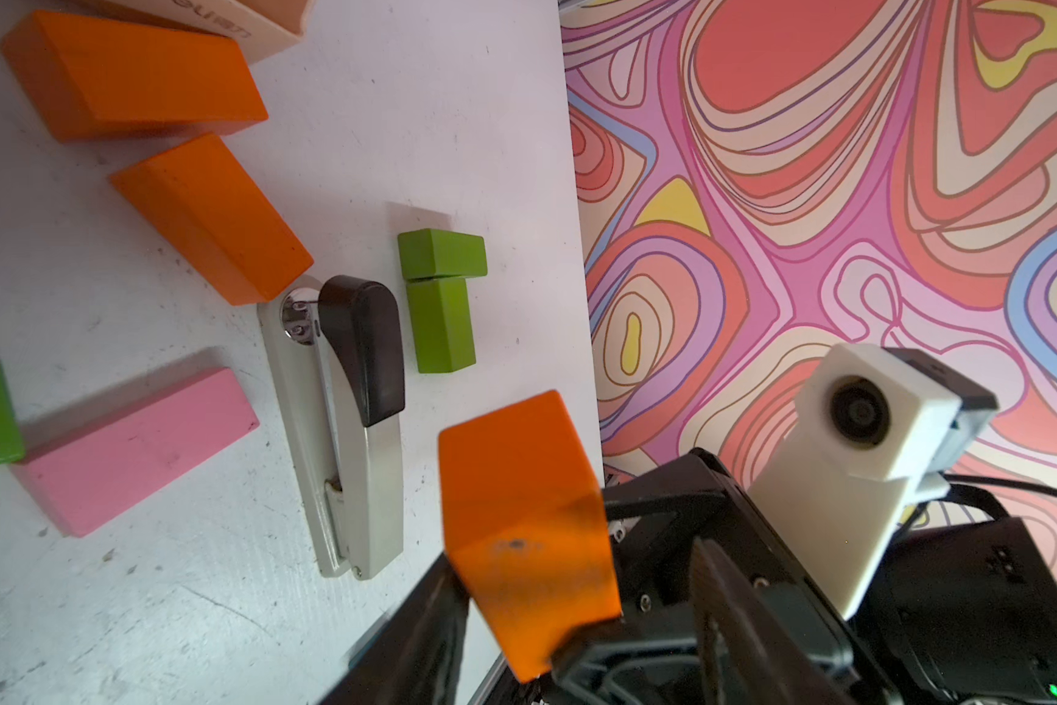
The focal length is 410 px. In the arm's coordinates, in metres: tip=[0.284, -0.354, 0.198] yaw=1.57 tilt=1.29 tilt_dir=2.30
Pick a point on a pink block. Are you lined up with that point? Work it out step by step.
Pink block: at (107, 467)
Where the gripper would land if it went straight down: (578, 565)
Error right in the picture ≈ -0.021 m
Error up in the picture ≈ 0.018 m
Picture right, in the arm's axes = (cos(yaw), sin(yaw)) = (cos(1.57), sin(1.57)) = (0.001, 1.000)
Picture up, in the arm's axes = (-sin(yaw), cos(yaw)) = (-1.000, 0.001)
Move = error right × picture right + error up × picture up = -0.021 × (0.001, 1.000) + 0.018 × (-1.000, 0.001) = (-0.018, -0.021) m
Goal = tip + move = (0.284, -0.354) + (-0.018, -0.021) = (0.266, -0.375) m
Distance to move = √((-0.018)² + (-0.021)²) = 0.028 m
Lined up (within 0.02 m)? 0.028 ≥ 0.02, so no
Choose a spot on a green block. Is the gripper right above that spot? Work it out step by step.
Green block: at (439, 254)
Where the gripper would land if it went straight down: (578, 565)
Error right in the picture ≈ 0.110 m (measured in the arm's xy plane; from this camera angle, the point appears left of the landing spot)
Error up in the picture ≈ 0.138 m
Picture right, in the arm's axes = (cos(yaw), sin(yaw)) = (cos(1.57), sin(1.57)) = (0.001, 1.000)
Picture up, in the arm's axes = (-sin(yaw), cos(yaw)) = (-1.000, 0.001)
Move = error right × picture right + error up × picture up = 0.110 × (0.001, 1.000) + 0.138 × (-1.000, 0.001) = (-0.138, 0.110) m
Goal = tip + move = (0.284, -0.354) + (-0.138, 0.110) = (0.146, -0.244) m
Distance to move = √((-0.138)² + 0.110²) = 0.176 m
Lined up (within 0.02 m)? 0.176 ≥ 0.02, so no
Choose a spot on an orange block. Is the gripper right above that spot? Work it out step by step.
Orange block: at (192, 191)
Where the gripper would land if it went straight down: (578, 565)
Error right in the picture ≈ -0.021 m
Error up in the picture ≈ 0.111 m
Picture right, in the arm's axes = (cos(yaw), sin(yaw)) = (cos(1.57), sin(1.57)) = (0.001, 1.000)
Picture up, in the arm's axes = (-sin(yaw), cos(yaw)) = (-1.000, 0.001)
Move = error right × picture right + error up × picture up = -0.021 × (0.001, 1.000) + 0.111 × (-1.000, 0.001) = (-0.111, -0.021) m
Goal = tip + move = (0.284, -0.354) + (-0.111, -0.021) = (0.173, -0.375) m
Distance to move = √((-0.111)² + (-0.021)²) = 0.113 m
Lined up (within 0.02 m)? 0.113 ≥ 0.02, so no
